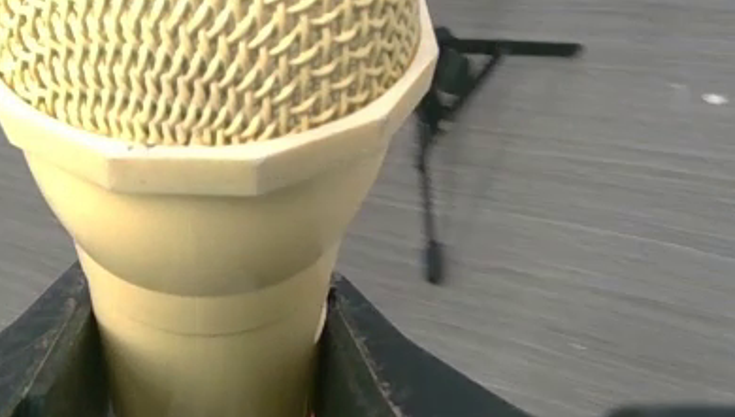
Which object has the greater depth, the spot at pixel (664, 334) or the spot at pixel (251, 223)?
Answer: spot at pixel (664, 334)
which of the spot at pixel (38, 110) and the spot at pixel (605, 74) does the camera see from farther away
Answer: spot at pixel (605, 74)
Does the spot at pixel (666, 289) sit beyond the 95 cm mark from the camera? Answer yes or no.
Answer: no
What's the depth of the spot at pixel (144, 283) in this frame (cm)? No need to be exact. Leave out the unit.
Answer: 9
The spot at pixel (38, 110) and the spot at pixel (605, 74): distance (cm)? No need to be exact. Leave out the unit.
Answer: 47
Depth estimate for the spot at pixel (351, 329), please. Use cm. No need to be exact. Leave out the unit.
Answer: 11
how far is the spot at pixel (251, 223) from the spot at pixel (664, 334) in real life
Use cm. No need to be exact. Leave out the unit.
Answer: 38
